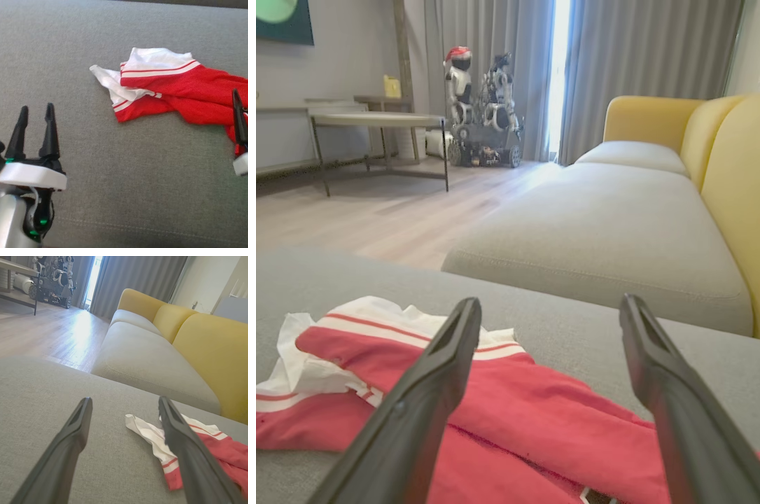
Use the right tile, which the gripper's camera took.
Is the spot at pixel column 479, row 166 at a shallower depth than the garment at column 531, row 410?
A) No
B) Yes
A
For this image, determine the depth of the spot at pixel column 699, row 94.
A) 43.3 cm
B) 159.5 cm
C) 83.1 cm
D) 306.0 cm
D
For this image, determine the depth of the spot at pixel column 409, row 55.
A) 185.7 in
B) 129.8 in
B
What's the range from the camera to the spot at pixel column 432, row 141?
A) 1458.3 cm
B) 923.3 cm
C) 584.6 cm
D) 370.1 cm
D
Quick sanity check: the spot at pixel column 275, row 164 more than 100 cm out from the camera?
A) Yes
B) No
A
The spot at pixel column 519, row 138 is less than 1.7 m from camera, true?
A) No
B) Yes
A
